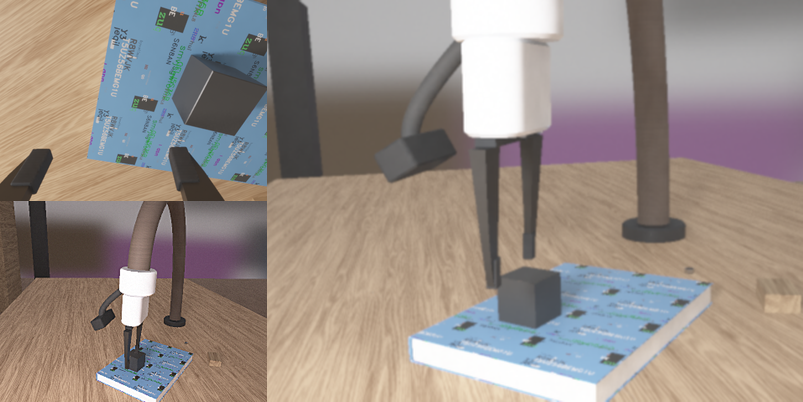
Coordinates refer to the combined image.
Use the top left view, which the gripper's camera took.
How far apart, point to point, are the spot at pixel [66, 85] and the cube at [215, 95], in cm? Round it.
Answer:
distance from the spot at pixel [66, 85] to the cube at [215, 95] is roughly 12 cm
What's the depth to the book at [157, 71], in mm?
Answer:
Seen from the camera, the book at [157, 71] lies at a depth of 137 mm.
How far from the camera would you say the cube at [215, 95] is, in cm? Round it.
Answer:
From where the picture was taken, the cube at [215, 95] is about 11 cm away.
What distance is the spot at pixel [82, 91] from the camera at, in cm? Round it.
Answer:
From the lens, the spot at pixel [82, 91] is about 16 cm away.
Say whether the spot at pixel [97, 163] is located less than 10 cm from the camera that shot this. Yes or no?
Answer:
No.
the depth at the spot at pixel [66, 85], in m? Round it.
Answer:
In camera coordinates, the spot at pixel [66, 85] has a depth of 0.16 m.
